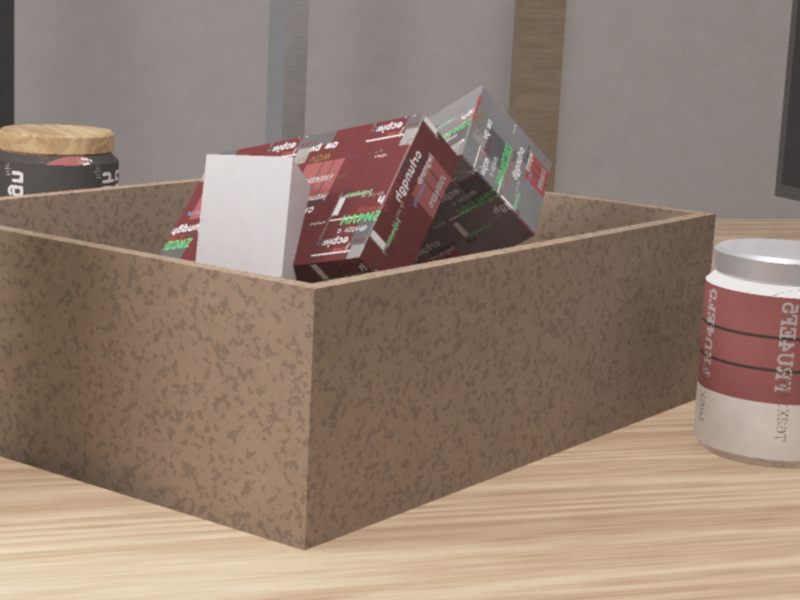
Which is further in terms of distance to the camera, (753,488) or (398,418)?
(753,488)

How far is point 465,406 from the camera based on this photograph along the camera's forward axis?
2.711ft

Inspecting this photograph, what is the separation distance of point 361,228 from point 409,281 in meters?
0.091

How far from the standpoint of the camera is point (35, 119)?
11.725 feet

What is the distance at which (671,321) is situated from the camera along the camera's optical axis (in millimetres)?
1003

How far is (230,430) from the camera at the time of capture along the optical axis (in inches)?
29.65

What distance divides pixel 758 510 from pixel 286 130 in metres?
2.049

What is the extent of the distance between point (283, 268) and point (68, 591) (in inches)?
9.16

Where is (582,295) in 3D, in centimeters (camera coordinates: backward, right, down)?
(-90.7, 10.1, -0.2)

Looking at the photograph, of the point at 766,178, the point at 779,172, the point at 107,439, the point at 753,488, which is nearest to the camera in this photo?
the point at 107,439

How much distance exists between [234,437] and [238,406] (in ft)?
0.050

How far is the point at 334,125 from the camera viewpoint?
3.694m

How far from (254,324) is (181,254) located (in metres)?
0.219

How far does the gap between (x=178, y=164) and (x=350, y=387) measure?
2962 mm

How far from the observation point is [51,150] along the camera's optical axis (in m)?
1.106

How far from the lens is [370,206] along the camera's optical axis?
86.1 centimetres

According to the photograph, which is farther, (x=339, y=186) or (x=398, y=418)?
(x=339, y=186)

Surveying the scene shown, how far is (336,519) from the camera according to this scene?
29.58 inches

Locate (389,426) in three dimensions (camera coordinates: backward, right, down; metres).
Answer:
(-0.775, -0.005, 0.060)

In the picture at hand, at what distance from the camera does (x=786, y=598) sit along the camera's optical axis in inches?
27.78

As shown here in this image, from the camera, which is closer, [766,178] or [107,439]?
[107,439]

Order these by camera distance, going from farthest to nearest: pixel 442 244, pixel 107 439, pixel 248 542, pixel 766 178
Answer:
1. pixel 766 178
2. pixel 442 244
3. pixel 107 439
4. pixel 248 542

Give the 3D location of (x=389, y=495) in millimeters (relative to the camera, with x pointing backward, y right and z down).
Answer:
(-783, -5, 94)
